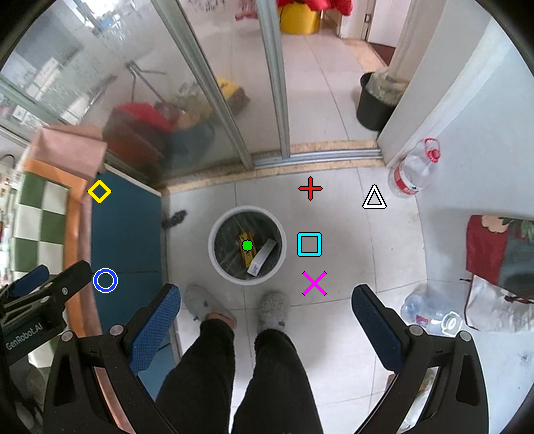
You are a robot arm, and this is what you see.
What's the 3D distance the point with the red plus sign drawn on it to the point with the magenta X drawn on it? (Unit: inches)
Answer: Roughly 17.5 inches.
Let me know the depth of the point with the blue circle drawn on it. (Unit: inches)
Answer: The depth is 20.2 inches.
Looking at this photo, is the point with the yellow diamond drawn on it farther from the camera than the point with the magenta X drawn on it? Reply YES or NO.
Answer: NO
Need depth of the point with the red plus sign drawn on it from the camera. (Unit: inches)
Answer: I'd estimate 37.3 inches.
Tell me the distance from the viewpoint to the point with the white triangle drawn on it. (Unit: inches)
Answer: 35.5 inches.
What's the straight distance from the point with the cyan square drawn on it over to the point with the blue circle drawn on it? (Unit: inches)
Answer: About 32.6 inches apart.
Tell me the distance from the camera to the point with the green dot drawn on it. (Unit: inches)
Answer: The point with the green dot drawn on it sits about 32.9 inches away.
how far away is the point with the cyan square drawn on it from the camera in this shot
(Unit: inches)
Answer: That's 35.6 inches.
